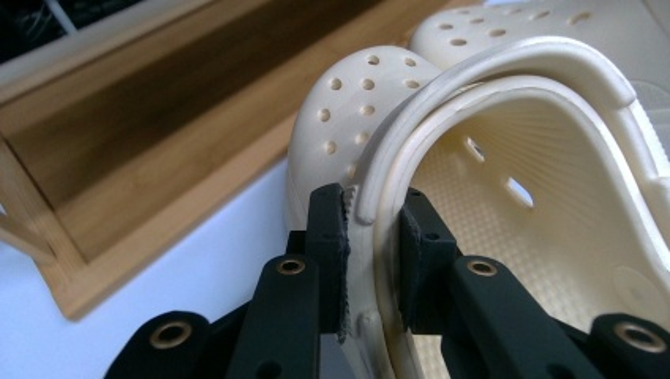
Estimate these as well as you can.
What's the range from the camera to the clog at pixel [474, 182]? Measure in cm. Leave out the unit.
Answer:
18.5
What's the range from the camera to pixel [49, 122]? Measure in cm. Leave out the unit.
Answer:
26.3
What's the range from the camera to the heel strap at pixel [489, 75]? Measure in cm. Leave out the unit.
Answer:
9.5
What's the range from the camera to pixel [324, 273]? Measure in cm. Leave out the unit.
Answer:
7.7
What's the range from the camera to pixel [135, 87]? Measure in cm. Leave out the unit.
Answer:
28.3
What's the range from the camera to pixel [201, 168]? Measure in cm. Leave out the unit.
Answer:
23.4
